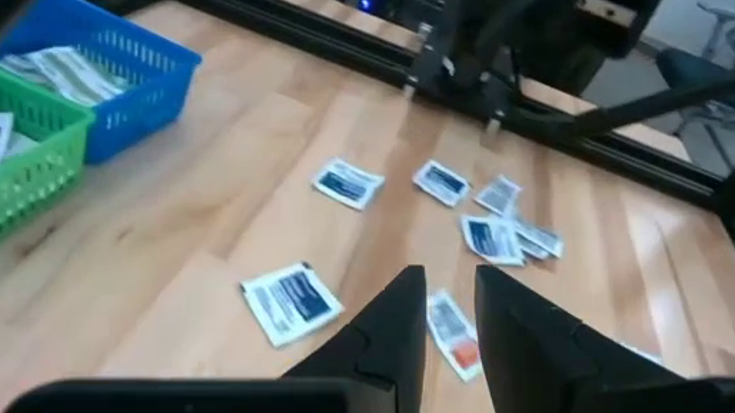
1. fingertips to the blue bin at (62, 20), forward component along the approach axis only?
315 millimeters
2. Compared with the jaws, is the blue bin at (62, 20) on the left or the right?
left
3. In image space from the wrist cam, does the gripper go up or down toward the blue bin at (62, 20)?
up
